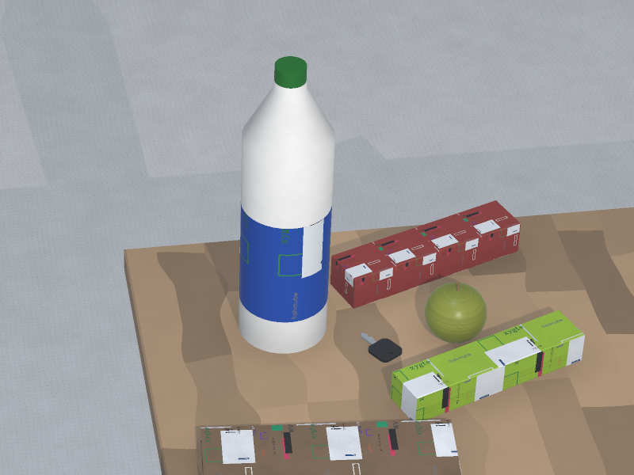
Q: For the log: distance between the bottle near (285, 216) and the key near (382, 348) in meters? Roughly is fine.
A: Roughly 0.2m in a straight line.
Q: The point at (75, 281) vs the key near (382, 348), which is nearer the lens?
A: The key near (382, 348) is nearer.
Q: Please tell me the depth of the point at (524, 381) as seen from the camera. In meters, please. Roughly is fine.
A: About 2.2m.
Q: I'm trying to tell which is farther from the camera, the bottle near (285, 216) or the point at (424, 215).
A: the point at (424, 215)
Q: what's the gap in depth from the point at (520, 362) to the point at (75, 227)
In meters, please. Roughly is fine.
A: My estimate is 1.3m.
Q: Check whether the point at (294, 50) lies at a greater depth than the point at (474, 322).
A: yes
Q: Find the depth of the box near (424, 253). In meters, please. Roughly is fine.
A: Roughly 2.3m from the viewpoint.
